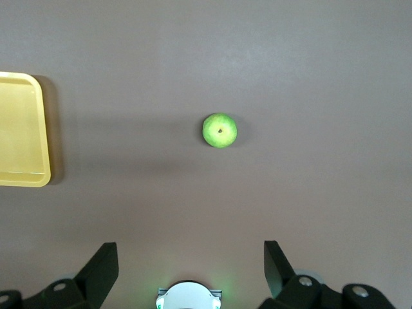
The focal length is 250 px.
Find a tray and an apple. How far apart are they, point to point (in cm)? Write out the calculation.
Tray: pixel (22, 128), depth ≈ 58.9 cm
Apple: pixel (219, 129), depth ≈ 53.2 cm
Gap across the image ≈ 46.9 cm
Depth gap = 58.9 − 53.2 = 5.7 cm
Straight-line distance = √(gap across the image² + depth gap²) = √(46.9² + 5.7²) = 47.2 cm
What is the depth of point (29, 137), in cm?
59.5
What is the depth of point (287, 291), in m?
0.10
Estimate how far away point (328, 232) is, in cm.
68.1
